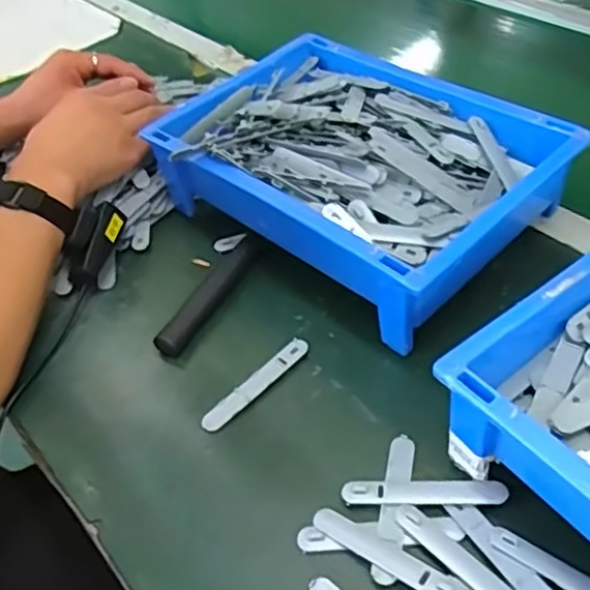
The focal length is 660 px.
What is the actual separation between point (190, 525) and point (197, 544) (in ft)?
0.04

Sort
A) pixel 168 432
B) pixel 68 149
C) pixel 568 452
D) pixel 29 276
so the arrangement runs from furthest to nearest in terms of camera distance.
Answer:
pixel 68 149 > pixel 29 276 > pixel 168 432 > pixel 568 452

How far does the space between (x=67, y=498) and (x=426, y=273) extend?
26.8 cm

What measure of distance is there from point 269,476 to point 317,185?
0.700 feet

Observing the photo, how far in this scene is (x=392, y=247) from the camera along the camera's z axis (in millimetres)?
461

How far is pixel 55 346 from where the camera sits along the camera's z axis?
516mm

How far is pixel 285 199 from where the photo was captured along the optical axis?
0.48 m

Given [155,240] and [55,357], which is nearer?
[55,357]

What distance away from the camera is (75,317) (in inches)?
21.04

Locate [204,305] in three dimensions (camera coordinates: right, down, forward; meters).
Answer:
(-0.071, 0.008, 0.518)

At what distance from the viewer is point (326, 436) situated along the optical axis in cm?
43.5

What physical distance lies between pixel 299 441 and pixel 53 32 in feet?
2.62

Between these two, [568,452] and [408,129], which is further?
[408,129]

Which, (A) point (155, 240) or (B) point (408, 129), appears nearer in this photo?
(B) point (408, 129)

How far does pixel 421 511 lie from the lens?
38.4 centimetres

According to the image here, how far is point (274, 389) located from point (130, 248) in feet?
0.68

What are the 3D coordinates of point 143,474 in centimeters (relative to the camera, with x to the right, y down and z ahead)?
(-9.8, 11.6, 43.2)

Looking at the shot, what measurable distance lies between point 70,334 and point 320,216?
0.22 metres

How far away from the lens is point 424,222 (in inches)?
18.64

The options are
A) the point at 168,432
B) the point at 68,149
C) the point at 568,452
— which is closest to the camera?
the point at 568,452

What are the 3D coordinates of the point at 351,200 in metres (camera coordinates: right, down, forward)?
(0.041, -0.070, 0.482)

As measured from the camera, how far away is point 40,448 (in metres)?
0.46

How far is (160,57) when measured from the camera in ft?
2.67
